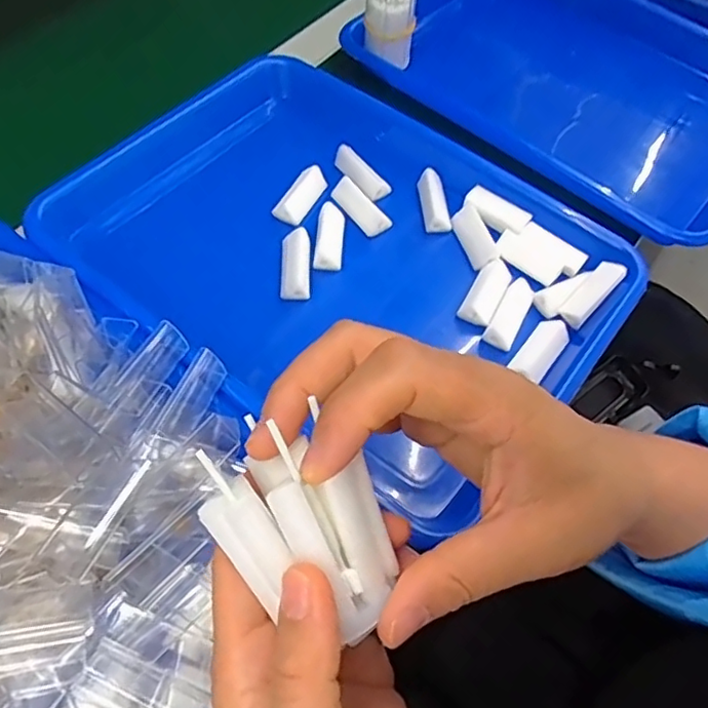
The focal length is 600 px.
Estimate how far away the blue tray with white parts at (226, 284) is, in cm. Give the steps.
Endpoints: (58, 182), (479, 513)
Physical size ≈ 34.8 cm
Apparent size = √((479 - 58)² + (513 - 182)²) = 536 px
Depth = focal length · physical size / apparent size = 600 · 34.8 / 536 = 39.0 cm
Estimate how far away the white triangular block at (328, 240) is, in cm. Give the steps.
Endpoints: (331, 202), (322, 270)
Physical size ≈ 4.5 cm
Apparent size = √((331 - 322)² + (270 - 202)²) = 69 px
Depth = focal length · physical size / apparent size = 600 · 4.5 / 69 = 39.1 cm
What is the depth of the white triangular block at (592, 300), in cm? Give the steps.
Endpoints: (619, 264), (566, 323)
Physical size ≈ 5.0 cm
Apparent size = √((619 - 566)² + (323 - 264)²) = 79 px
Depth = focal length · physical size / apparent size = 600 · 5.0 / 79 = 38.0 cm
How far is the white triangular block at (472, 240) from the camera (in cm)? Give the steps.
Endpoints: (459, 209), (488, 263)
Physical size ≈ 4.1 cm
Apparent size = √((488 - 459)² + (263 - 209)²) = 61 px
Depth = focal length · physical size / apparent size = 600 · 4.1 / 61 = 40.3 cm
